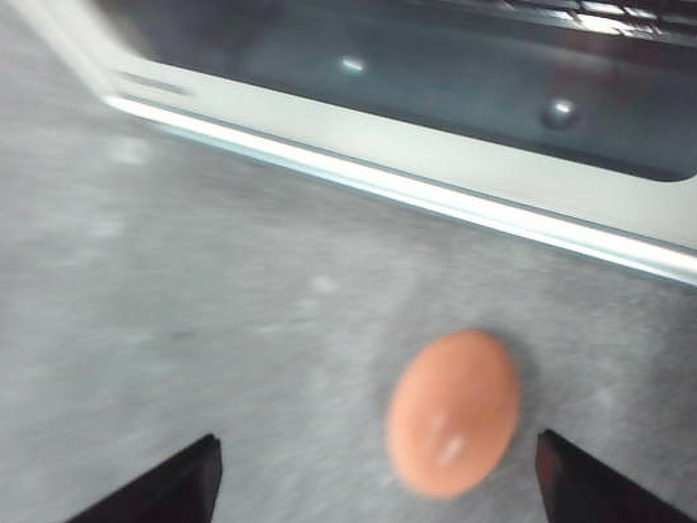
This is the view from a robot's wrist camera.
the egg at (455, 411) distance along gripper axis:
6.1cm.
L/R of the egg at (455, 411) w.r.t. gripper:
Right.
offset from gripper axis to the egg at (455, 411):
2.4cm right, 2.7cm down.
